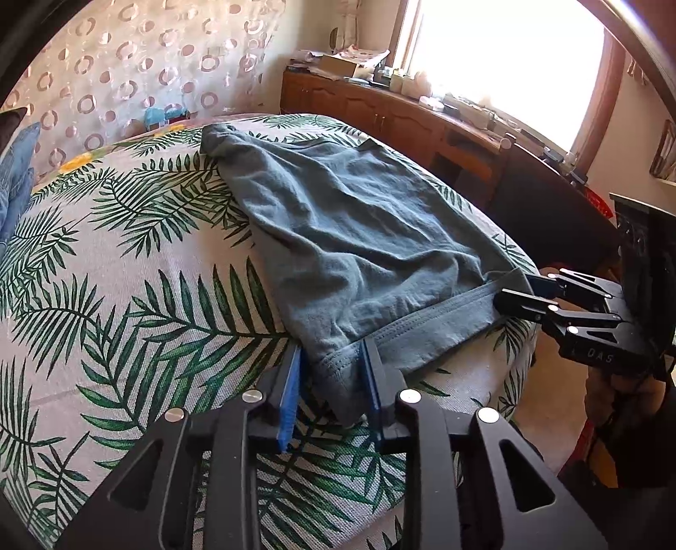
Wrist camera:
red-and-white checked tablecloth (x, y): not in view
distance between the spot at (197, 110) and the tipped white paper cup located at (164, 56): not in view
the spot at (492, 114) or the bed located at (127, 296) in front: the bed located at (127, 296)
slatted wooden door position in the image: can't see any slatted wooden door
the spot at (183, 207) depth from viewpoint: 186 mm
